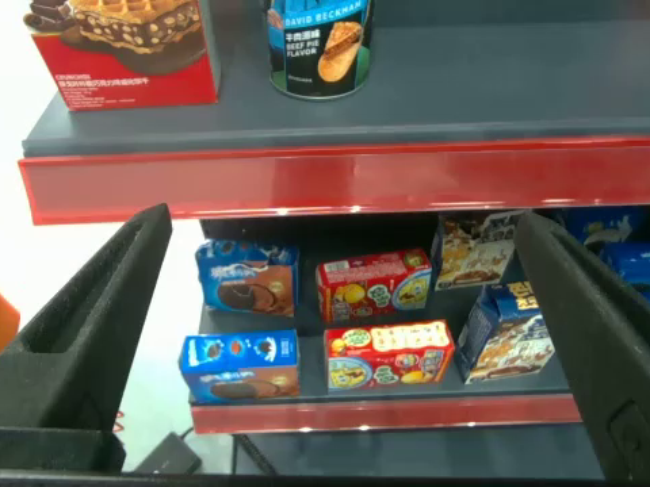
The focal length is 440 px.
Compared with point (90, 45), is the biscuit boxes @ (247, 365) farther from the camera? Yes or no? yes
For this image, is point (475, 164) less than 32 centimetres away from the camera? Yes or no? yes
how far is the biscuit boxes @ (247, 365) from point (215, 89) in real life The direct distance between point (215, 89) and the biscuit boxes @ (247, 365) works out to 32.2 centimetres.
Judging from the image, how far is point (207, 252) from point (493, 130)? Point (207, 252) and point (493, 130) are 42.3 centimetres apart.
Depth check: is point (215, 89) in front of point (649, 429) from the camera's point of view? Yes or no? no
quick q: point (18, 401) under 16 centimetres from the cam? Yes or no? yes
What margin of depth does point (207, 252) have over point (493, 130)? Seen from the camera, point (207, 252) lies further off than point (493, 130) by about 33.2 centimetres.
